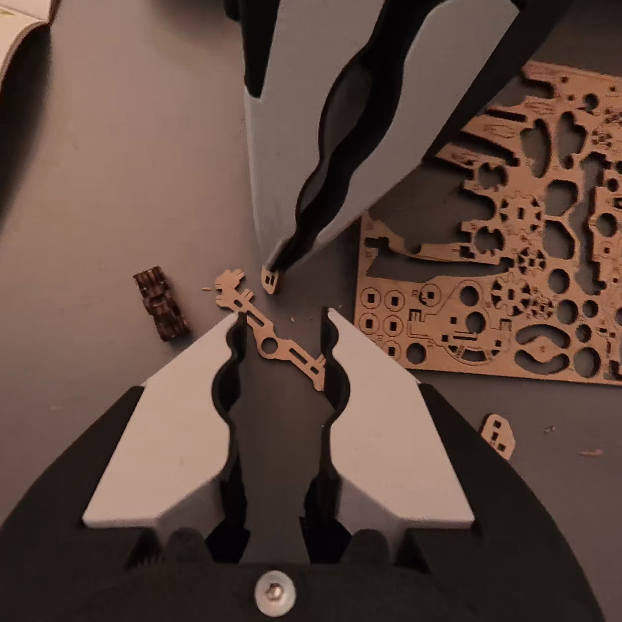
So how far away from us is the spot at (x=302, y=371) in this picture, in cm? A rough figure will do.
roughly 17 centimeters
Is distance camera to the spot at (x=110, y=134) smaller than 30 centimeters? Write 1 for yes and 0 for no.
1
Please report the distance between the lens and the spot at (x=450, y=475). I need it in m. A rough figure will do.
roughly 0.07 meters
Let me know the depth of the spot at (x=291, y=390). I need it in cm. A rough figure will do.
roughly 17 centimeters
